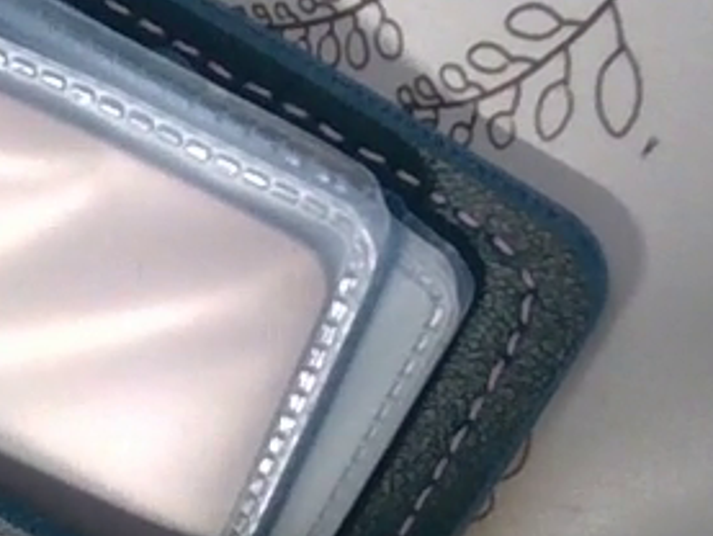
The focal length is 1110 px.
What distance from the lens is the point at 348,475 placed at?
0.08 meters

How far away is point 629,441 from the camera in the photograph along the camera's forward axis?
73mm

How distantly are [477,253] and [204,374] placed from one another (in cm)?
2.2

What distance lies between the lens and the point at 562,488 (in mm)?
76

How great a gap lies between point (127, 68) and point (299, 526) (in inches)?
1.37

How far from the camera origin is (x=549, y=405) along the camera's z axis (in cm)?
7.5

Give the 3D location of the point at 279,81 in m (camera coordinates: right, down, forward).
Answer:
(-0.005, -0.012, 0.074)

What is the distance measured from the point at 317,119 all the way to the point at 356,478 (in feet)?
0.08

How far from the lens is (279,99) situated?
74 mm

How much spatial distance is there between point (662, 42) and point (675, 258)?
0.01m

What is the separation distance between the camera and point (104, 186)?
0.249 feet

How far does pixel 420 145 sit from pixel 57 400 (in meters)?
0.04

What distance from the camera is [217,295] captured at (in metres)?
0.08

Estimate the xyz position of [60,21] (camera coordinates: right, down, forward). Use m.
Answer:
(-0.020, -0.017, 0.075)

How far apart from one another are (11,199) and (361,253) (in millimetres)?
26

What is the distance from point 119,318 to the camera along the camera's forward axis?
0.08 metres

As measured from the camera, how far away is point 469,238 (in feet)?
0.23

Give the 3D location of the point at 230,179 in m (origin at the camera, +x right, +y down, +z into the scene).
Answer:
(-0.008, -0.006, 0.073)
